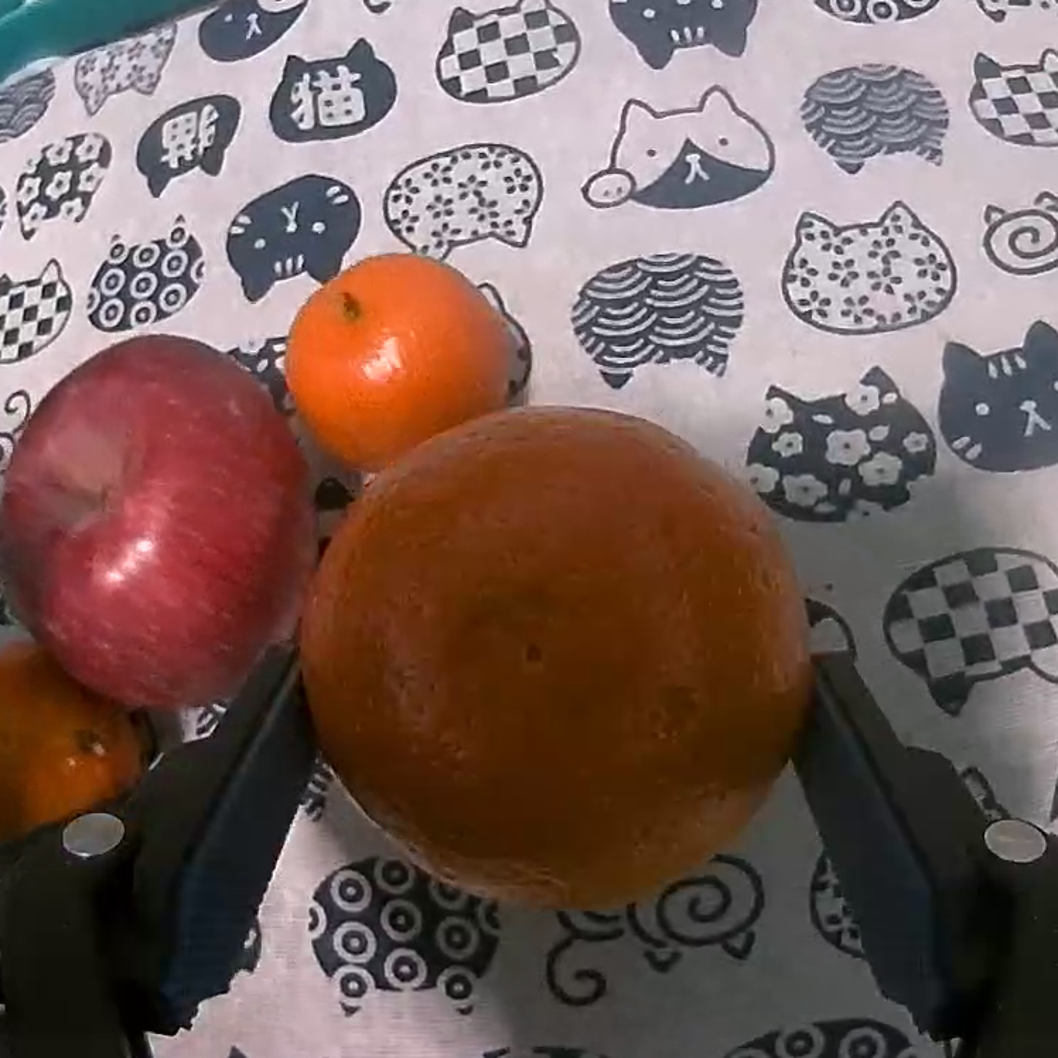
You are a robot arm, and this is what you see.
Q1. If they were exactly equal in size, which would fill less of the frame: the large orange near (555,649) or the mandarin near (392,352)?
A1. the mandarin

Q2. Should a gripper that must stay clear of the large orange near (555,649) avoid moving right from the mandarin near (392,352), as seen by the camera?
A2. yes

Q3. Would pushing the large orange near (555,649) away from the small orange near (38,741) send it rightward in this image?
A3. yes

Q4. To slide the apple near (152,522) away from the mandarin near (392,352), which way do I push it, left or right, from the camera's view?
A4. left

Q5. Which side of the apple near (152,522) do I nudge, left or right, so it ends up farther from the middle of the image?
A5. right

